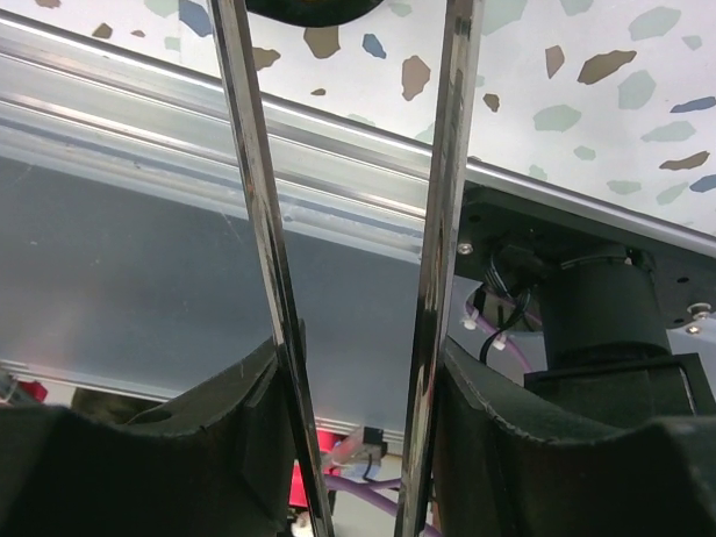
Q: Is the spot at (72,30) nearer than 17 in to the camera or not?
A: Yes.
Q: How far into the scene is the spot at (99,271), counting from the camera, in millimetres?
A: It's 347 mm away.
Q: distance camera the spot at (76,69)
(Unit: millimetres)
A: The camera is 204 mm from the spot at (76,69).
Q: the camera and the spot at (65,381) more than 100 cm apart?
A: No.
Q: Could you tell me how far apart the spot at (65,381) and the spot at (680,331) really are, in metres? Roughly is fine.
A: It comes to 0.71 m.
